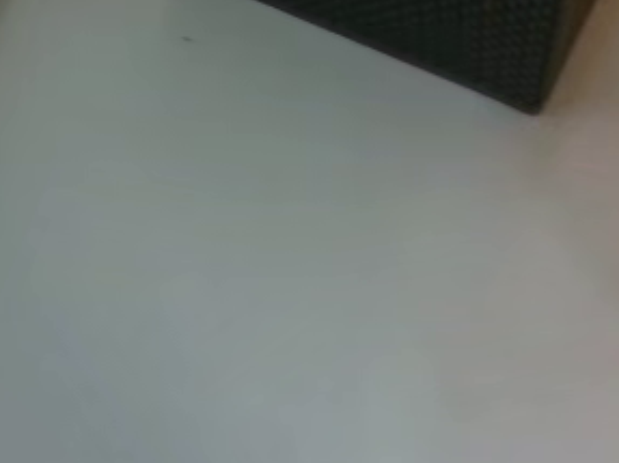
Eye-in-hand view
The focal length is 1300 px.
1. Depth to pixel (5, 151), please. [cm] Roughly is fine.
Roughly 23 cm.
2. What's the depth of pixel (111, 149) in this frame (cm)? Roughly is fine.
It's about 23 cm away.
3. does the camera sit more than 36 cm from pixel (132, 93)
Nope.
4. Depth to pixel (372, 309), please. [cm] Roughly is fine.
Around 22 cm.
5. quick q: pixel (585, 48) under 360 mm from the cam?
Yep.
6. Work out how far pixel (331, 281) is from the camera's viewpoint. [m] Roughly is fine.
Close to 0.22 m.
